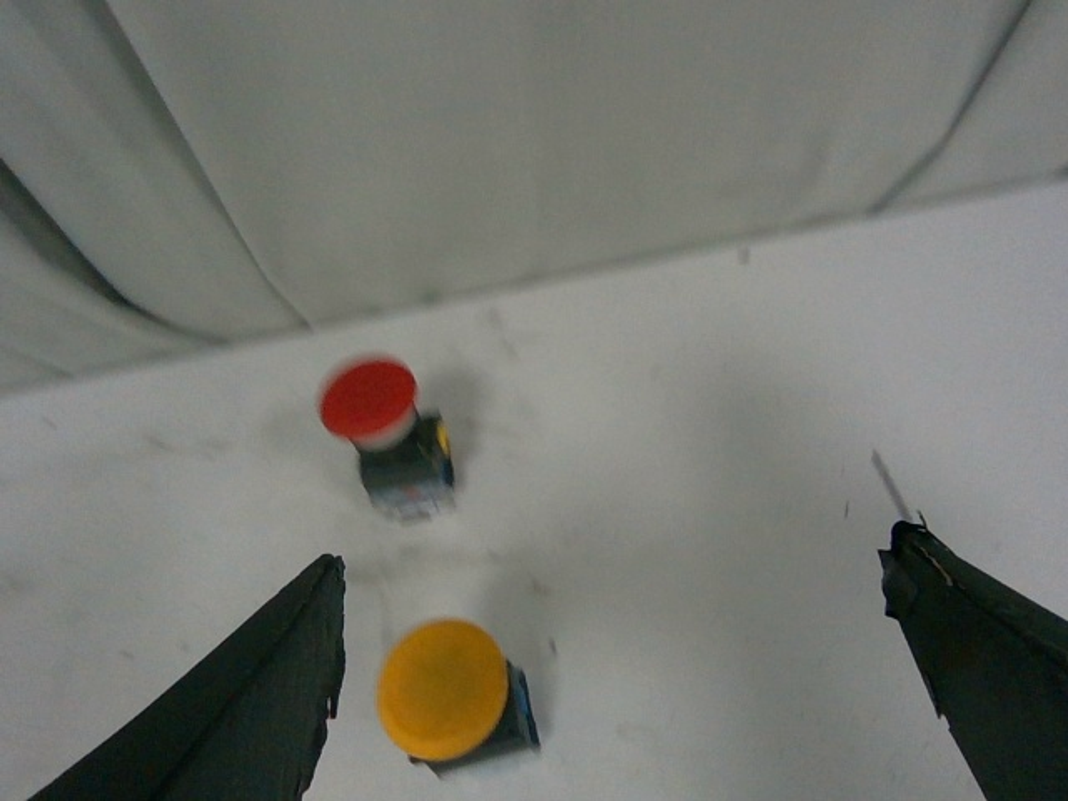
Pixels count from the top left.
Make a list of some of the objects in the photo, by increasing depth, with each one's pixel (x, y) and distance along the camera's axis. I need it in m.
- bottle with orange cap: [449, 696]; 0.180 m
- bottle with red cap: [406, 466]; 0.261 m
- white curtain: [229, 171]; 0.268 m

